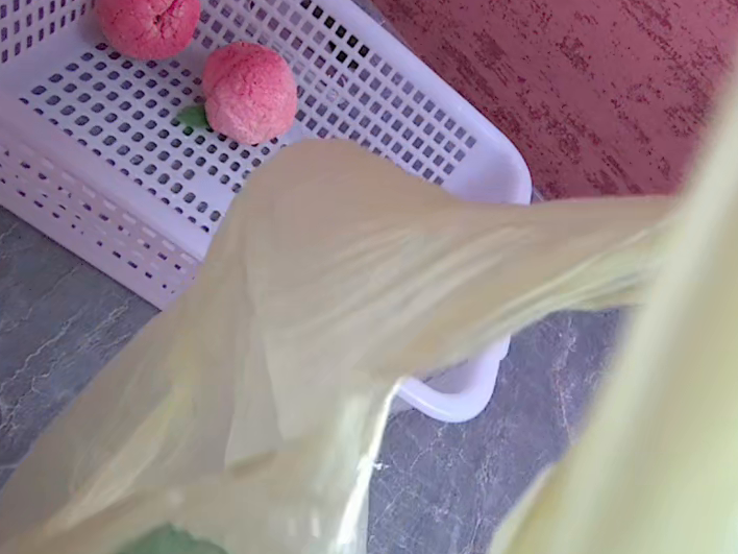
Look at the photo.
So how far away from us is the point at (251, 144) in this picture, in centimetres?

53.9 cm

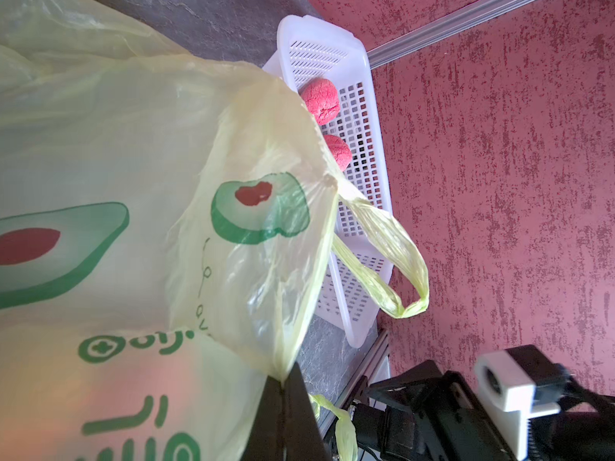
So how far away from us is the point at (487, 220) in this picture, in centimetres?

66.1 cm

